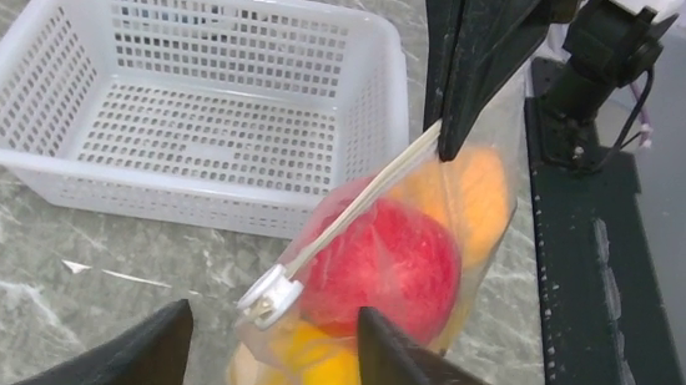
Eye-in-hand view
### Sighting down the gripper, is the red round fruit @ (388, 263) within 0.04 m of that line?
(A) No
(B) Yes
(A)

### How far is the fingertip position from the white zip slider @ (270, 294)?
(A) 0.07 m
(B) 0.04 m
(C) 0.02 m
(D) 0.13 m
(B)

### how far do the fingers have to go forward to get to the red round fruit @ (388, 263)
(A) 0.06 m
(B) 0.03 m
(C) 0.05 m
(D) 0.02 m
(C)

